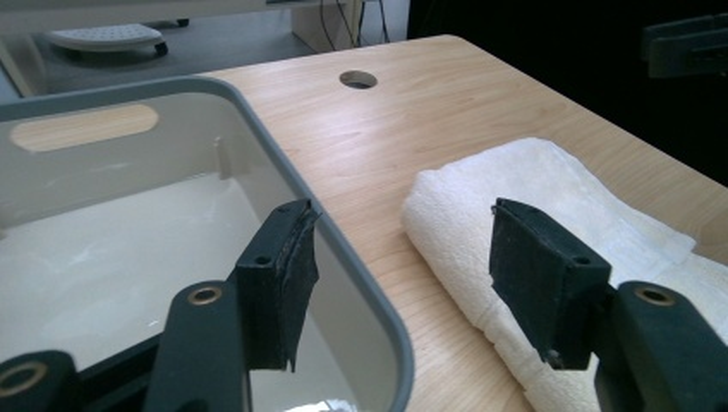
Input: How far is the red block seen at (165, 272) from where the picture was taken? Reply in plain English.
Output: This image doesn't seem to have a red block in it.
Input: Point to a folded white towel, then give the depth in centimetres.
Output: (552, 196), 29.0 centimetres
